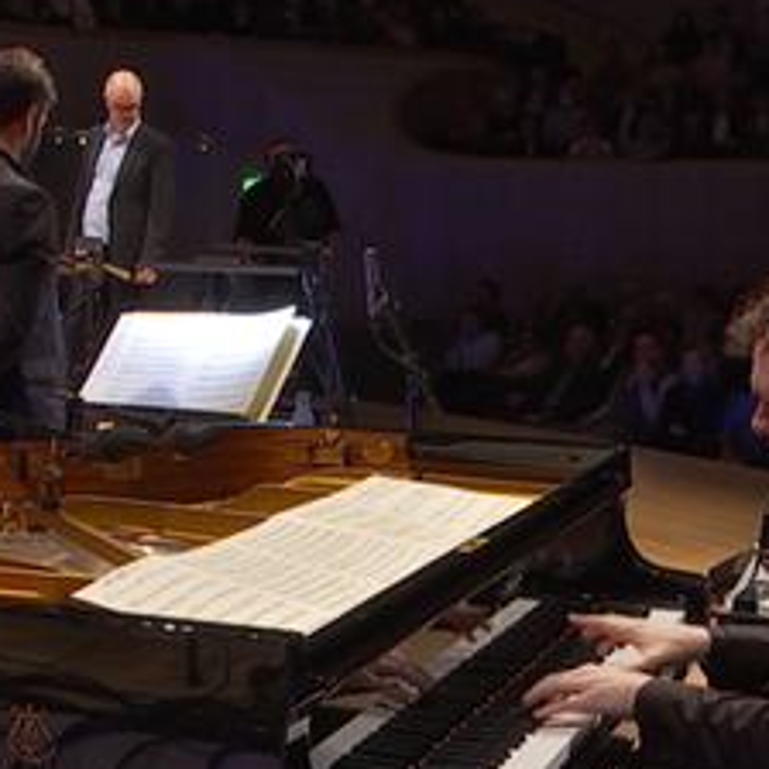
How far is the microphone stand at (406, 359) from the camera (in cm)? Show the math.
Edges: (377, 285), (425, 423)
Actual size ≈ 35.8 cm
Size in pixels = √((425 − 377)² + (423 − 285)²) = 146 px
Focal length ≈ 1630 px
Distance from the camera = focal length × actual size ÷ size in pixels = 1630 × 35.8 ÷ 146 = 399.7 cm
